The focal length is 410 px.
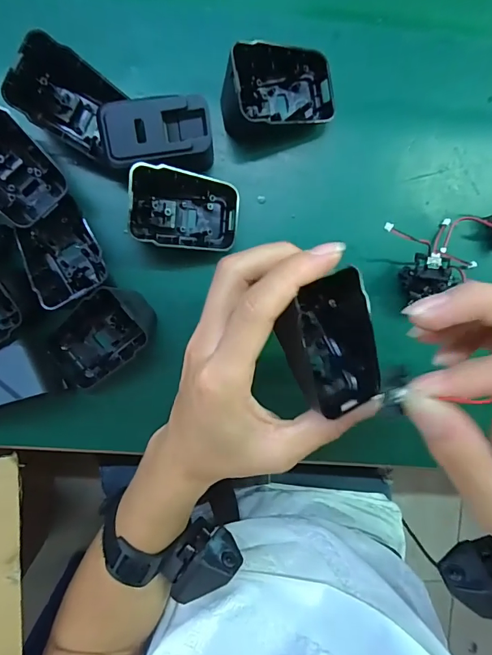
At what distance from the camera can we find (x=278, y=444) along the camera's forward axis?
211 mm

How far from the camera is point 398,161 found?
0.963 feet

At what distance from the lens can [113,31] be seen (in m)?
0.27

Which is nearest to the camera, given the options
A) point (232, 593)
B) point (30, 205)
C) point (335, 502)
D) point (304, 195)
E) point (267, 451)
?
point (267, 451)

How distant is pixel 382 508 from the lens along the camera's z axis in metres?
0.43

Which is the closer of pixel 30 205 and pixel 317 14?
pixel 30 205

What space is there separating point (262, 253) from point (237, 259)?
0.01 m

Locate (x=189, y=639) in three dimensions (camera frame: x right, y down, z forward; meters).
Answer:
(-0.044, 0.241, 0.310)

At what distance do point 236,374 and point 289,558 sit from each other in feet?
0.75

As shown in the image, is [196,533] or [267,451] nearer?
[267,451]

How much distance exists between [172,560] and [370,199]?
0.947ft

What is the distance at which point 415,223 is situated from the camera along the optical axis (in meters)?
0.29

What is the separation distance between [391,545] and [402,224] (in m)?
0.33

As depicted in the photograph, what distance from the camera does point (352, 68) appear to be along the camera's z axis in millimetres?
288

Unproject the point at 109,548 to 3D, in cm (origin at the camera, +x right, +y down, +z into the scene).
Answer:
(-9.3, 15.0, 27.3)

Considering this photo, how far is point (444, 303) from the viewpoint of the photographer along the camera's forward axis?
0.534ft

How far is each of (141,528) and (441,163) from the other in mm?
318

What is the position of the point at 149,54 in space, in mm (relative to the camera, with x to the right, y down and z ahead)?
(-63, -177, 269)

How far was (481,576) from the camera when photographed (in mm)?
266

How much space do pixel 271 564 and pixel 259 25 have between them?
400mm

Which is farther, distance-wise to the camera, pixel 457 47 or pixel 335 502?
pixel 335 502

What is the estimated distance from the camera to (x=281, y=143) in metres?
0.28

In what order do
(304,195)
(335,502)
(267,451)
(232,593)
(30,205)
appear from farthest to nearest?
(335,502) → (232,593) → (304,195) → (30,205) → (267,451)
